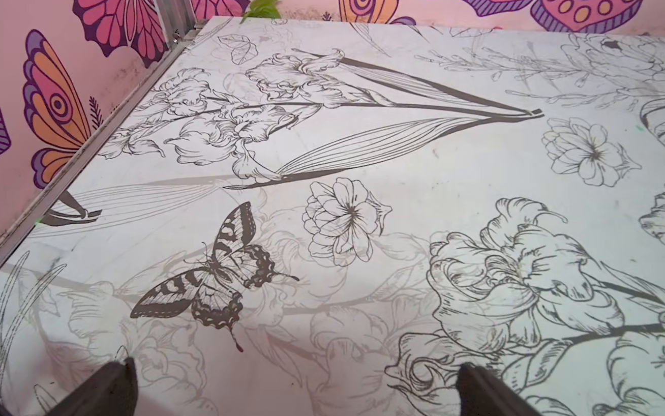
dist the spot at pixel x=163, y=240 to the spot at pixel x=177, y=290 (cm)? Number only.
3.7

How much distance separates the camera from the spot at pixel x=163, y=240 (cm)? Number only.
20.8

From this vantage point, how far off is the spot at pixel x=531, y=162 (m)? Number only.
0.250

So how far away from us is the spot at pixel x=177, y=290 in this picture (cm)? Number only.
18.8

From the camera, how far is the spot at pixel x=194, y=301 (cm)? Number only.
18.4

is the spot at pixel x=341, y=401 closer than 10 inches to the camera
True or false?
True

